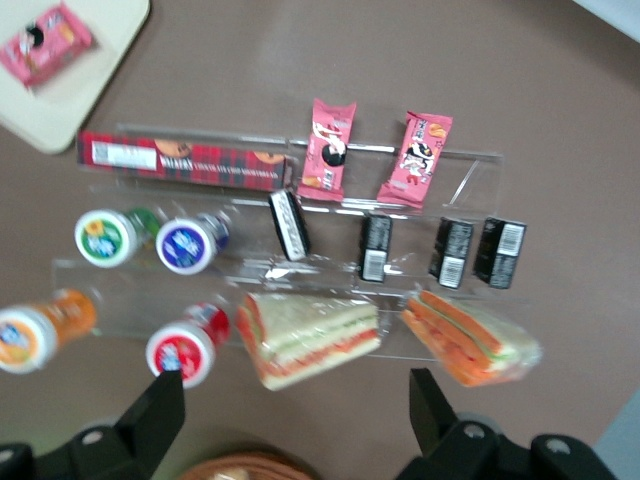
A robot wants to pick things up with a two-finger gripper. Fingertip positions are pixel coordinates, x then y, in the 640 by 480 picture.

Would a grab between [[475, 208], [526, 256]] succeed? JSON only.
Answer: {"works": true}

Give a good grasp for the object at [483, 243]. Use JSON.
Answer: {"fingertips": [[486, 288], [506, 214]]}

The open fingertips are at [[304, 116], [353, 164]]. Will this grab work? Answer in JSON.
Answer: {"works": true}

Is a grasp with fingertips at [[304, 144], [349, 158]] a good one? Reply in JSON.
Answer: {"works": true}

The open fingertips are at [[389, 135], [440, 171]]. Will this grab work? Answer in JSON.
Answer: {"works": true}

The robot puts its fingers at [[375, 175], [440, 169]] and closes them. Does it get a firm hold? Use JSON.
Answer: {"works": true}

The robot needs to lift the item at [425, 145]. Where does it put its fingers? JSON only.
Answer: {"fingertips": [[387, 153], [437, 169]]}

